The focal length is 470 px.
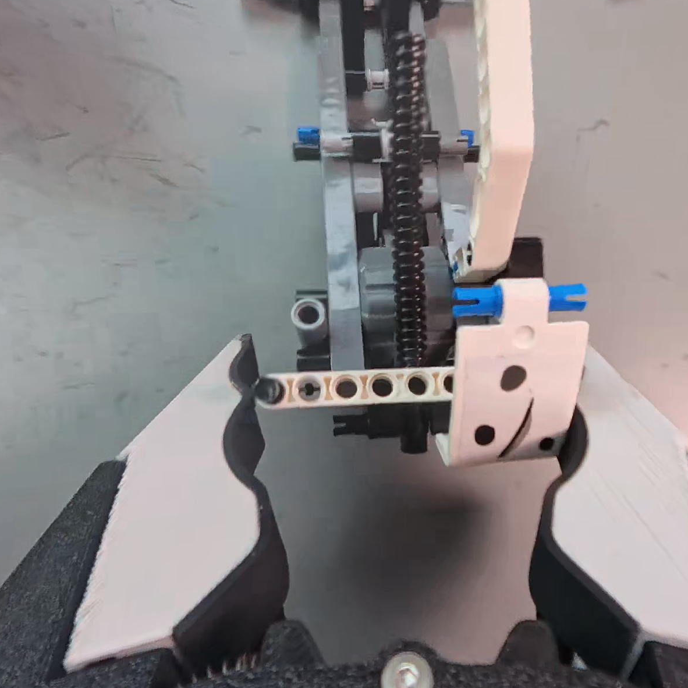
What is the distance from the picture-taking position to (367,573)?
0.491 feet

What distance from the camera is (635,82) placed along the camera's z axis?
19.5 centimetres

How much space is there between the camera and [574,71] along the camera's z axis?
19.7 cm

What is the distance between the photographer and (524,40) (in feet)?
0.271

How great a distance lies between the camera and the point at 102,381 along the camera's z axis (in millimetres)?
168

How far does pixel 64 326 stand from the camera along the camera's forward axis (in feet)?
0.569

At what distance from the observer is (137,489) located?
85mm

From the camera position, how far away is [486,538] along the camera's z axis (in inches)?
5.93

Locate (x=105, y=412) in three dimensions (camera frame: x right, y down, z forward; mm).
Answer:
(-76, 24, 166)

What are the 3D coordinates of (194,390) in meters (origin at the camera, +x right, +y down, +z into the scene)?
(-0.032, 0.011, 0.110)

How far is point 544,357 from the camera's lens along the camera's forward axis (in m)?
0.085

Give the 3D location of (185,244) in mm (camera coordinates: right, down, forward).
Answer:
(-53, -34, 180)
